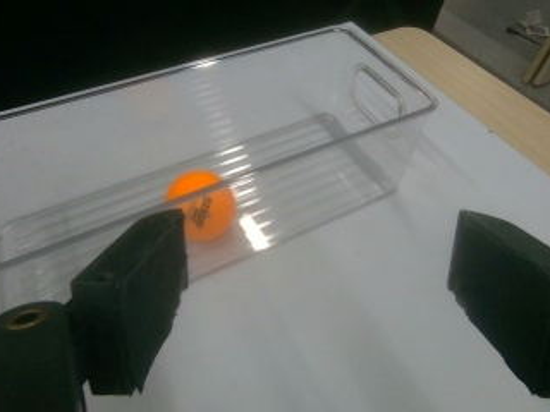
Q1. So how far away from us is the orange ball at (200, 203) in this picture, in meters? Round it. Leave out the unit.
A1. 0.17

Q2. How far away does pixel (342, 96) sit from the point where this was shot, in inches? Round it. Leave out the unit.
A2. 11

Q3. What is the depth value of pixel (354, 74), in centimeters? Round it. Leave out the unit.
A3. 26

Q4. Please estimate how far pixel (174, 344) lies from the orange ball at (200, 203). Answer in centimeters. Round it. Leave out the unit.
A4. 8

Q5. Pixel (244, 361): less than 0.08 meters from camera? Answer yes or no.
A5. No

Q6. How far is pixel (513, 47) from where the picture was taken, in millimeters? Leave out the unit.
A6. 1630

